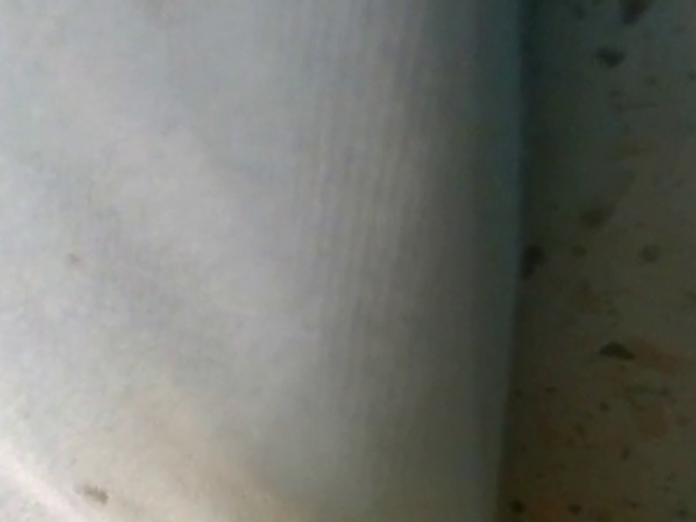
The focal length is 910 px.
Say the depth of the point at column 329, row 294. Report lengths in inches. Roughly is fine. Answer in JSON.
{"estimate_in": 3}
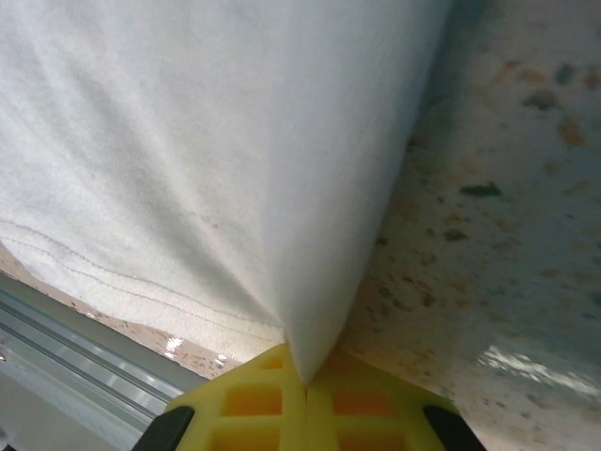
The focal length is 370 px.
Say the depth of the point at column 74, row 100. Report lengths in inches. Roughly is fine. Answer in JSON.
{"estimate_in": 3}
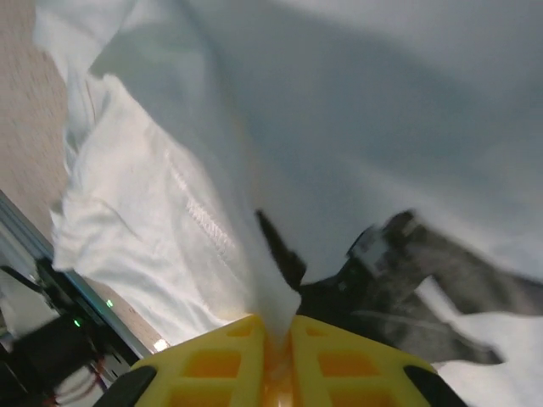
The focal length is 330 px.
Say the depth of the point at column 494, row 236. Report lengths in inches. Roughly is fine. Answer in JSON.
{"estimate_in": 4}
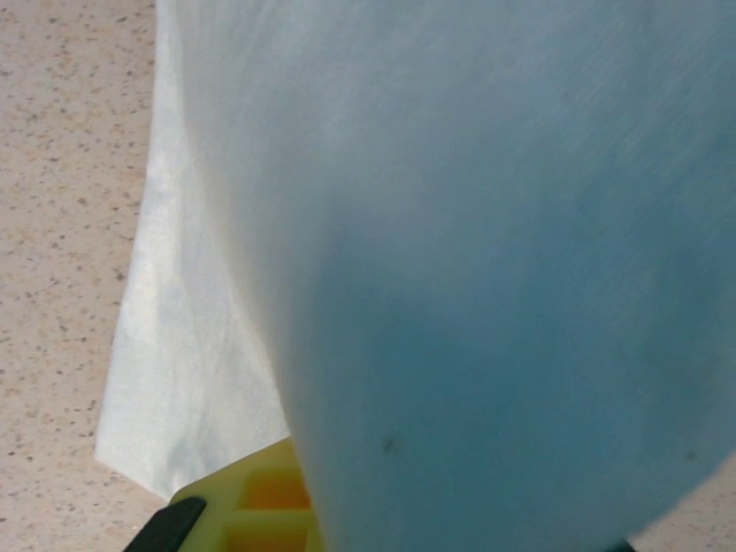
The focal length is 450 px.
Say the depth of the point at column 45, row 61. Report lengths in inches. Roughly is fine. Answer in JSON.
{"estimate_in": 9}
